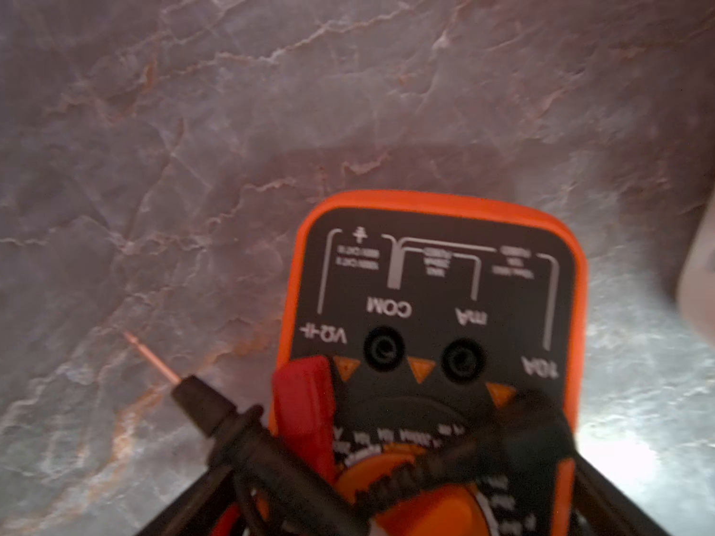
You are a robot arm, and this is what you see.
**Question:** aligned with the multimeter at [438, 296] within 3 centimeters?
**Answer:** no

